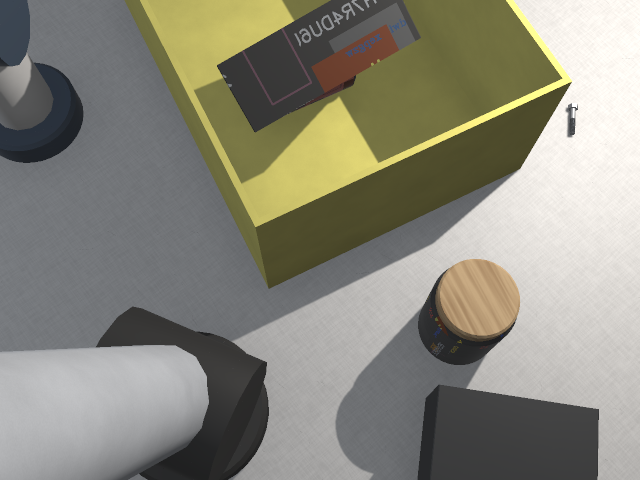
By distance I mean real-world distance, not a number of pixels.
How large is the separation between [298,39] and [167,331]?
27.5cm

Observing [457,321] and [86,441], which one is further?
[457,321]

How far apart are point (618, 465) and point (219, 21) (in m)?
0.632

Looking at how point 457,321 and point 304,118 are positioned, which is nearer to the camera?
point 457,321

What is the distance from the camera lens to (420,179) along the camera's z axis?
0.657m

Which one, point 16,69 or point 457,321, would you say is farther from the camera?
point 16,69

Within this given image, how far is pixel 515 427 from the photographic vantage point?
23.77 inches

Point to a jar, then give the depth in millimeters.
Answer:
[468, 311], 610 millimeters

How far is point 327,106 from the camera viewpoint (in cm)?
80.2

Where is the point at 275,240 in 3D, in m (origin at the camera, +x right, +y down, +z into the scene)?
(-0.038, 0.000, 0.618)

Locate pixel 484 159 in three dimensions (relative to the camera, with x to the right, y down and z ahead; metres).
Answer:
(0.158, -0.077, 0.693)

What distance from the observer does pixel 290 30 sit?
2.066 feet

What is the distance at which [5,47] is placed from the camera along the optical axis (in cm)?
62.1

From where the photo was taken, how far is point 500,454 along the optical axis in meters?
0.596

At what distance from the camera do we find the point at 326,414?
687mm

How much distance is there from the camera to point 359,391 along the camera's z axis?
695mm

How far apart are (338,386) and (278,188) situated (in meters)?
0.217

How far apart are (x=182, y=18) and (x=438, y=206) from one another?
0.371m
